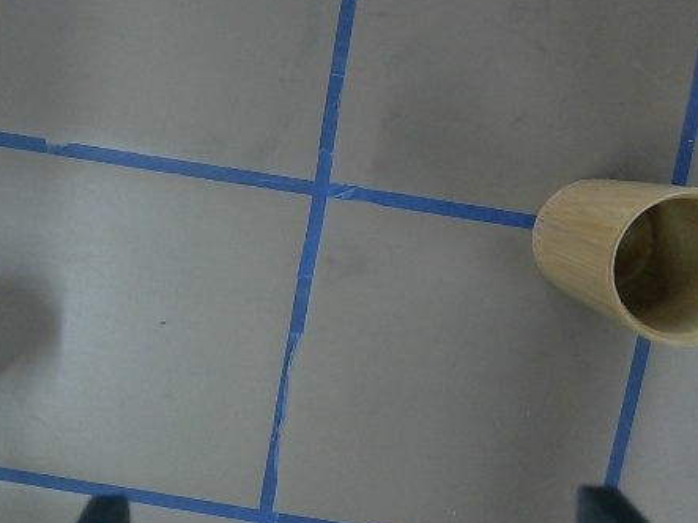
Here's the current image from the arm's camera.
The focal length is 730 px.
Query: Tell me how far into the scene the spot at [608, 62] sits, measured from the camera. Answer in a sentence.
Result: It's roughly 19 inches from the lens.
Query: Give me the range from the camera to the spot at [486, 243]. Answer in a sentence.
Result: I'd estimate 20 inches.
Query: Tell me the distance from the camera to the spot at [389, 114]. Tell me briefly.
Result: Somewhere near 19 inches.
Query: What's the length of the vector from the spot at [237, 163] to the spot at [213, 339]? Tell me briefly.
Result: approx 5 inches
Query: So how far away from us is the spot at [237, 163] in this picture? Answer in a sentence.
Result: It's about 19 inches away.
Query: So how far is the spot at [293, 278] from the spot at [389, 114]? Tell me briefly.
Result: Approximately 5 inches.
